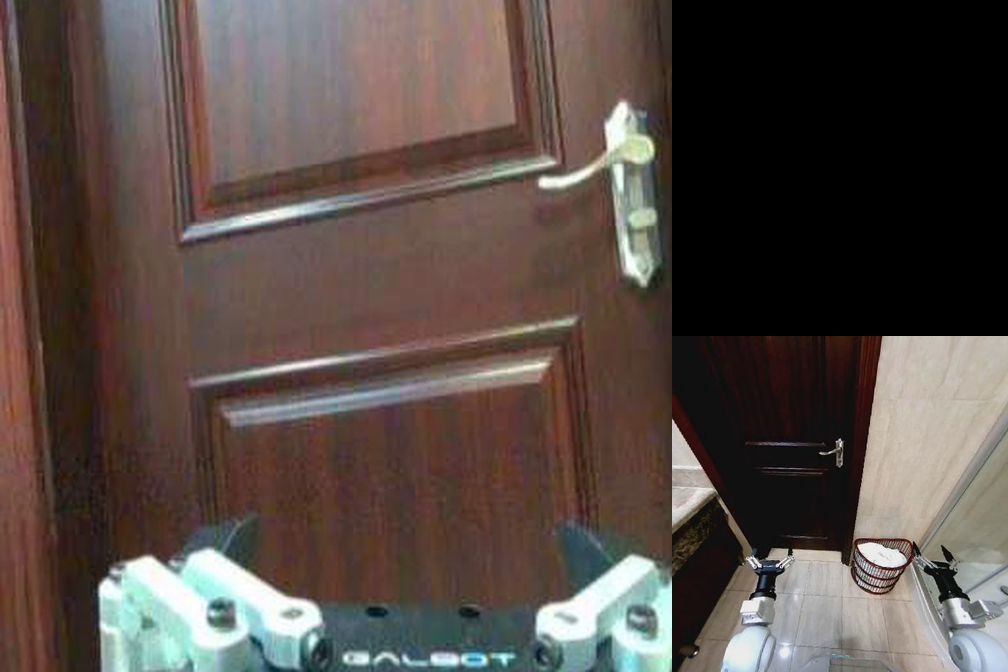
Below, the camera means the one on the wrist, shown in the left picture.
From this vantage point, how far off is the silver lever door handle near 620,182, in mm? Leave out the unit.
648
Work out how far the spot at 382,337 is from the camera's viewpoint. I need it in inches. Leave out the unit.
28.2
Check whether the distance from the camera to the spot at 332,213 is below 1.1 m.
yes
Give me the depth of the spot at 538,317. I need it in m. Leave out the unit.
0.680
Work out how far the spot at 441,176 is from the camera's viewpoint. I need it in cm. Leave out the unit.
70.3
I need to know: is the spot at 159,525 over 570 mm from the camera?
yes
